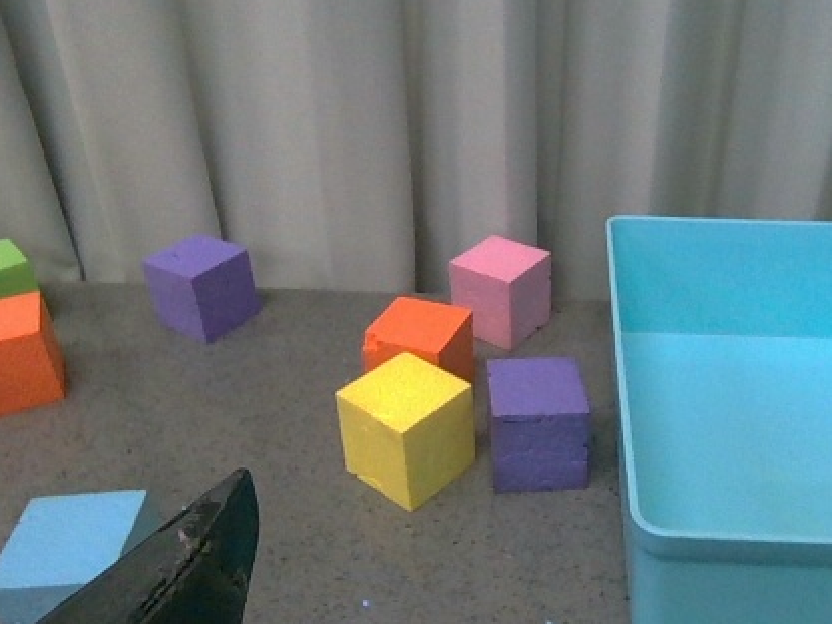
**Can you see if the yellow foam cube at column 407, row 428 is left of the fingertips?**
Yes.

**How far does the yellow foam cube at column 407, row 428 lie from the point of view of this shot? Use inches.**
That's 17.6 inches.

